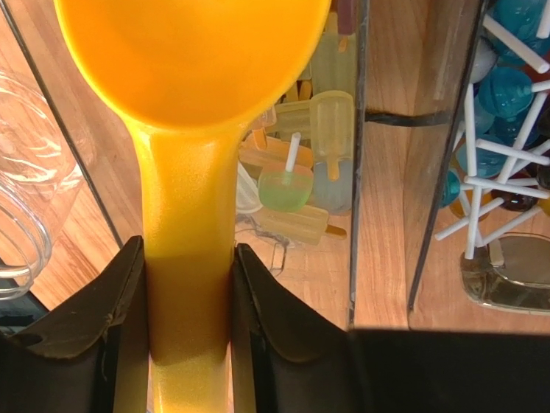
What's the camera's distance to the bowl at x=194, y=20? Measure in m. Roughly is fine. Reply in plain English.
Its depth is about 0.11 m.
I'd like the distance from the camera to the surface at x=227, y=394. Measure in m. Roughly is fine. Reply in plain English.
About 0.13 m from the camera.
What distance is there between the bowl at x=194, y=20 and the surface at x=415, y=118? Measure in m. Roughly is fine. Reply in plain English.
It comes to 0.10 m.
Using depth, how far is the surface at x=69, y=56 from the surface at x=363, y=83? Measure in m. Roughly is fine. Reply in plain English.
I get 0.11 m.
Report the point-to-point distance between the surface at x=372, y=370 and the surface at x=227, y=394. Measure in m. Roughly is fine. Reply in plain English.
Just about 0.10 m.
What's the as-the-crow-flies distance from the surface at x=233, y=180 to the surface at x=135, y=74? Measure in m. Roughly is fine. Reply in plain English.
0.03 m
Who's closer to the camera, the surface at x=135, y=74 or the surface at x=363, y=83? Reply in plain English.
The surface at x=135, y=74, I think.
